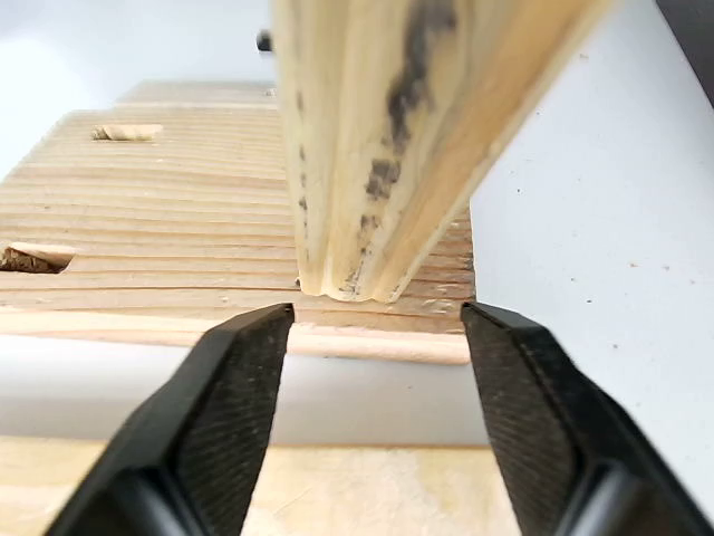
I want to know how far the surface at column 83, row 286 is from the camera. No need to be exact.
about 130 mm
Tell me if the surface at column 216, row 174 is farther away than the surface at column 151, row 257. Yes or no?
yes
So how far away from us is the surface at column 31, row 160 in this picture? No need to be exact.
about 172 mm
